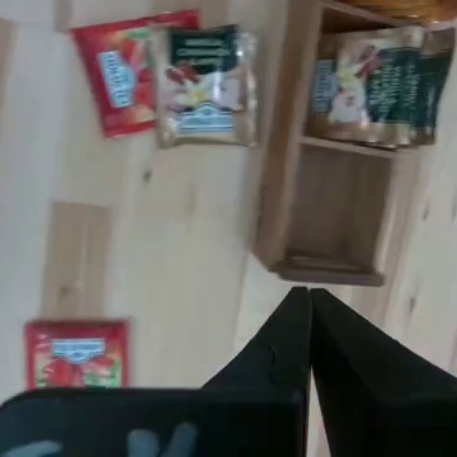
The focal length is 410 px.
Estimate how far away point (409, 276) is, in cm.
33.7
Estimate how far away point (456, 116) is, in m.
0.32
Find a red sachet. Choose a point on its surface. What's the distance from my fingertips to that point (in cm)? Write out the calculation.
Where the fingertips would meet: at (308, 301), depth ≈ 10.9 cm
Red sachet: at (74, 349), depth ≈ 27.7 cm
Forward = object depth − fingertip depth = 27.7 − 10.9 = 16.8 cm
Right of the fingertips ≈ -14.2 cm
Down from the fingertips ≈ 6.2 cm
Distance = √(forward² + right² + down²) = √(16.8² + (-14.2)² + 6.2²) = 22.9 cm
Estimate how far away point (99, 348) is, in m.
0.28
